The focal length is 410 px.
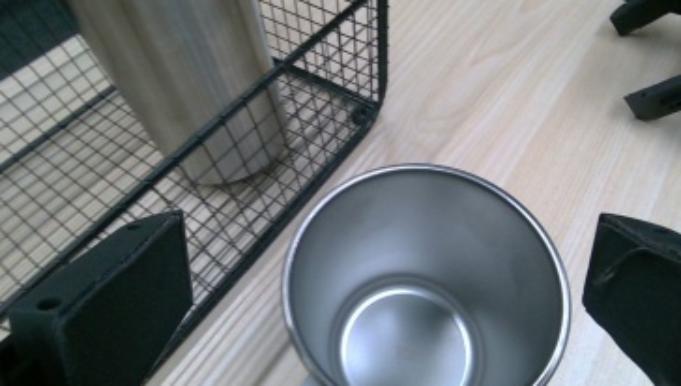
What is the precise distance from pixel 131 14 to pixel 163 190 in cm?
13.3

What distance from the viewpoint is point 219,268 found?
0.795ft

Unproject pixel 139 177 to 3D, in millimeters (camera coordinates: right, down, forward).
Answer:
(-141, -11, 288)

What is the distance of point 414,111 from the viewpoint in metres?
0.304

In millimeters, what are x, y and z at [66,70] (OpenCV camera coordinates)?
(-248, -111, 375)

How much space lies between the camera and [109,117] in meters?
0.329

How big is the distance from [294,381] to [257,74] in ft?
0.535

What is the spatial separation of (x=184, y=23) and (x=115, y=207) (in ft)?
0.284

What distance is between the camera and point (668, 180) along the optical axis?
0.821 ft

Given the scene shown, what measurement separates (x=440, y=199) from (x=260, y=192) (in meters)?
0.148

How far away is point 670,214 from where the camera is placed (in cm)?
23.7

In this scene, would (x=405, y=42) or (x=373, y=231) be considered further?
(x=405, y=42)

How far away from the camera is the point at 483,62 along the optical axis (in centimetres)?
32.8

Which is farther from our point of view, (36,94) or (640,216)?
(36,94)

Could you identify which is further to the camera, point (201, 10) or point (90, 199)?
point (90, 199)

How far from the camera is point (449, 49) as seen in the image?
0.341 m

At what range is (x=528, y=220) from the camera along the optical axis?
130 mm
